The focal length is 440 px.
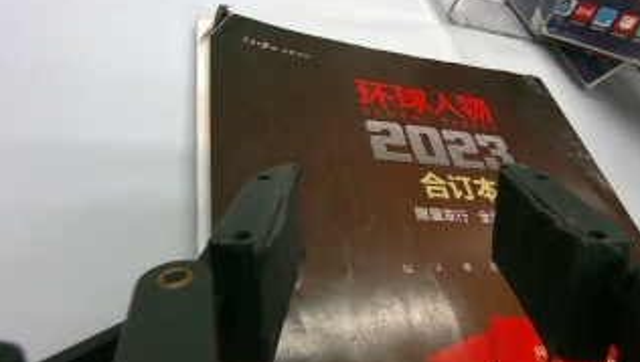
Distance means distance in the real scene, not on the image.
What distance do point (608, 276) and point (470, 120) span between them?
0.533 ft

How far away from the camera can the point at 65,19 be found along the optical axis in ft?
0.595

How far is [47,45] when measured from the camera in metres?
0.170

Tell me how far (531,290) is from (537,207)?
0.017 m

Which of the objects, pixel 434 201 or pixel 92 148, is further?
pixel 434 201

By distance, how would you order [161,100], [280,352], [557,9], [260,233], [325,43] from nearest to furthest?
[260,233], [280,352], [161,100], [325,43], [557,9]

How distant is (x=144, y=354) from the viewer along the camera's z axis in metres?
0.054

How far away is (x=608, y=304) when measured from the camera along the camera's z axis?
0.225 ft

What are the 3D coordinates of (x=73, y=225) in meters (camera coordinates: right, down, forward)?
(-0.070, 0.013, 0.134)

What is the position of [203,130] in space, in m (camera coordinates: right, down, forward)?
(-0.042, -0.018, 0.163)

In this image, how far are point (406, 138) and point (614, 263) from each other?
0.133 metres

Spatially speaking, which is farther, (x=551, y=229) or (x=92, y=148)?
(x=92, y=148)

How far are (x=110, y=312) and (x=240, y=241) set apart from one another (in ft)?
0.236

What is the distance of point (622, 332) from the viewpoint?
0.065 meters

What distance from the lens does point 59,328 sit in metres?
0.118

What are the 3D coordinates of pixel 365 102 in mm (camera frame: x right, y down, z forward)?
(22, -37, 202)

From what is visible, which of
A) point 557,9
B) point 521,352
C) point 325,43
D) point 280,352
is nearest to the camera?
point 280,352

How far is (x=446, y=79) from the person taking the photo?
0.236 m

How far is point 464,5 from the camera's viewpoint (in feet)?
1.002

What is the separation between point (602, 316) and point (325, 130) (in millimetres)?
129

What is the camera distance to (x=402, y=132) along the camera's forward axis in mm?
197

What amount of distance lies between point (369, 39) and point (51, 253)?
18.3 centimetres

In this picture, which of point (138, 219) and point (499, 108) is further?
point (499, 108)
